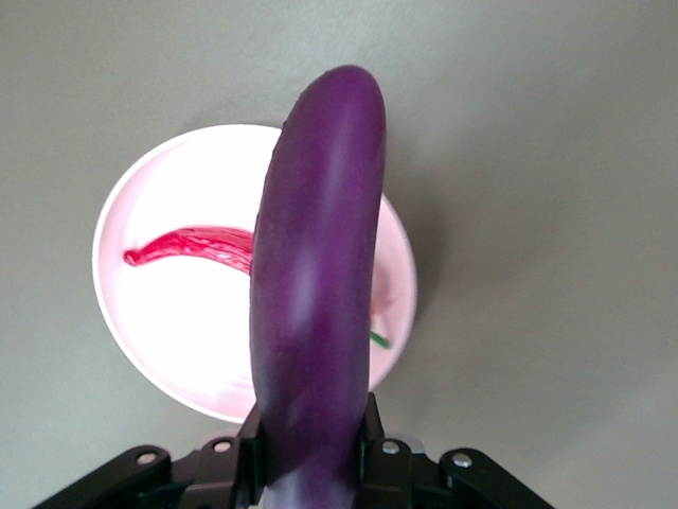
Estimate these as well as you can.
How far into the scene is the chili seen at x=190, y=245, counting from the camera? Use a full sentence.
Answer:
The chili seen at x=190, y=245 has a depth from the camera of 25.7 centimetres.
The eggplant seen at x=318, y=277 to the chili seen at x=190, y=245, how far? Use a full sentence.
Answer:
The actual distance between the eggplant seen at x=318, y=277 and the chili seen at x=190, y=245 is close to 17.6 centimetres.
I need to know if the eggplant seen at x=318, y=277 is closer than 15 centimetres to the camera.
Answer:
yes
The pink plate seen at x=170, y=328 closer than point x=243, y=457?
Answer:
no
